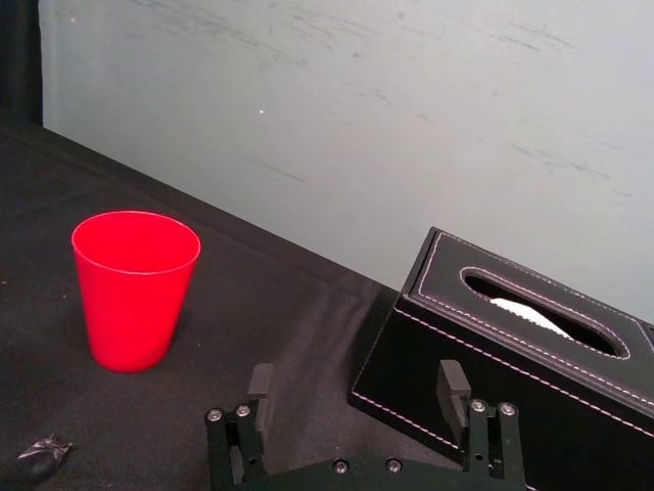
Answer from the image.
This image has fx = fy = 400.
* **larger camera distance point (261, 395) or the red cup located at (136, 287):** The red cup located at (136, 287)
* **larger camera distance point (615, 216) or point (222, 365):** Point (615, 216)
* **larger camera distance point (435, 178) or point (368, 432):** Point (435, 178)
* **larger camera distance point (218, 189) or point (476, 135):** Point (218, 189)
